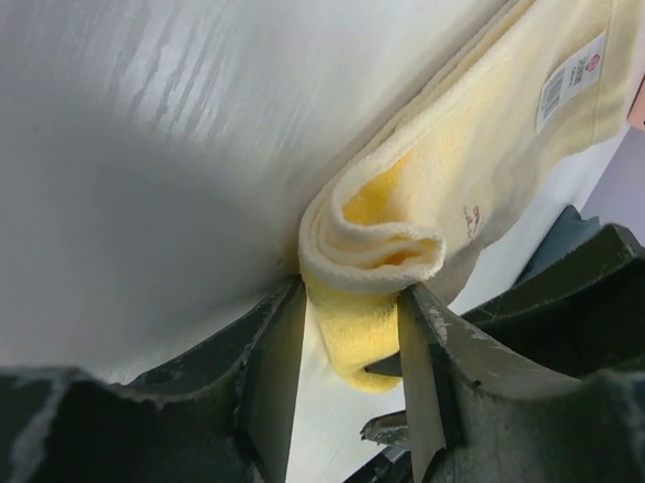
Input: How big is the sideways gap from the hand to the towel at 522,102, and which way?
Output: 69 millimetres to the right
Input: How far must the end effector move forward until its tips are level with the towel at 522,102?
Output: 75 millimetres
Input: You're trying to reach the white label at 574,77. Move left or right?
Output: Right
Input: Can you tell how far the white label at 574,77 is from the camera?
Output: 214 millimetres
